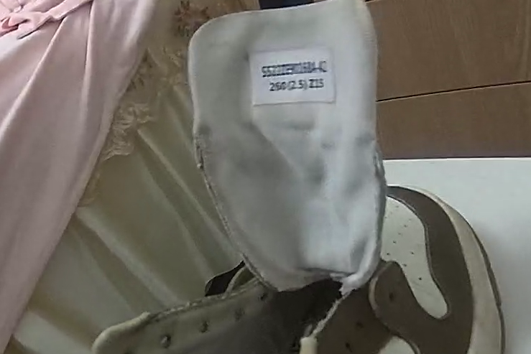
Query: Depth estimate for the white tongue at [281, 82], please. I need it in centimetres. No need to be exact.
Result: It's about 17 cm away.
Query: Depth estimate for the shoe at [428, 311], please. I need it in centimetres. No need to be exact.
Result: It's about 20 cm away.
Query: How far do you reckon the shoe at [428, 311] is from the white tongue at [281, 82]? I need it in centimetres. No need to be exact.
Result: 10 cm or so.
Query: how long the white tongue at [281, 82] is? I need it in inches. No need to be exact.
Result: Somewhere around 4 in.
